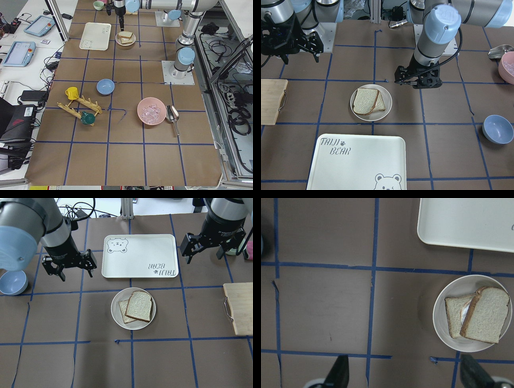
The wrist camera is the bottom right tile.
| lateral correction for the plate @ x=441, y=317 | Right. |
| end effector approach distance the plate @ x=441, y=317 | 310 mm. |
